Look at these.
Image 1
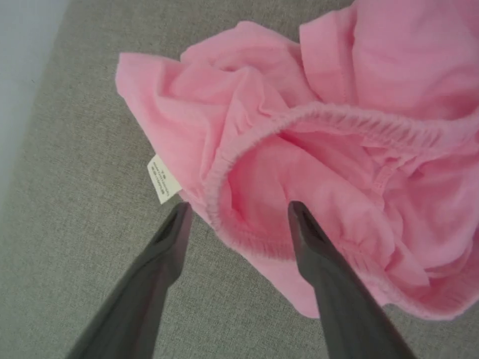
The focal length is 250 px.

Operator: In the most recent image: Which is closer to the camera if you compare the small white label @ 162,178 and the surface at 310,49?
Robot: The surface at 310,49
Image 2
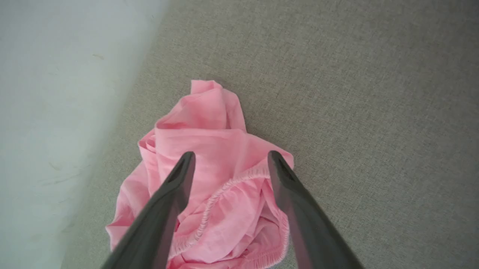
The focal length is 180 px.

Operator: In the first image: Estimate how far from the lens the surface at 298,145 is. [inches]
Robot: 4.8in
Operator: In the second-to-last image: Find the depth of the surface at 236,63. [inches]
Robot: 5.3in
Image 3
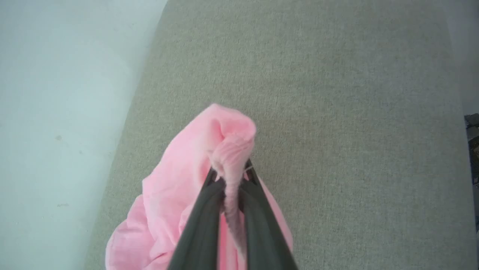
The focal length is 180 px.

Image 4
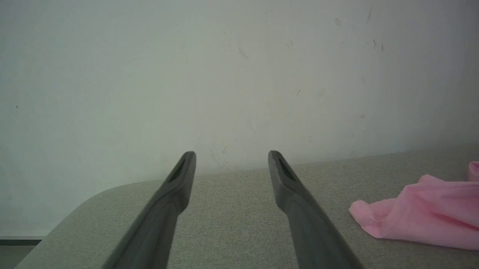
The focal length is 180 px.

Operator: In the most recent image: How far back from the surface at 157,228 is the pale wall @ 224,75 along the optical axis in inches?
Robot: 13.7in
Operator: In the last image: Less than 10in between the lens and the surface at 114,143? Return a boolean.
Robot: False
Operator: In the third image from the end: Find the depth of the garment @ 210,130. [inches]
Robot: 6.6in
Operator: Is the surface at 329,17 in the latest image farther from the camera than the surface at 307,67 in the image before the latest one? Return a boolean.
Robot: True
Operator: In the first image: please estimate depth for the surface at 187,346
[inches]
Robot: 6.6in
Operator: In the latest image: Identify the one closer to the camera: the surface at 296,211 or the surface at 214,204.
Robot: The surface at 296,211
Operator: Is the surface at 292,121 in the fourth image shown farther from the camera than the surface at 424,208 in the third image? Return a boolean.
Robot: True
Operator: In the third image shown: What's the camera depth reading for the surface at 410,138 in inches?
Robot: 7.6in
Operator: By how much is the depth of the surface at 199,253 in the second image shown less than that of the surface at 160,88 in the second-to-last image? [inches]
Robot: 6.3in
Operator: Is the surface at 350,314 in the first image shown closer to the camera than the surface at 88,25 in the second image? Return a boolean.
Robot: True
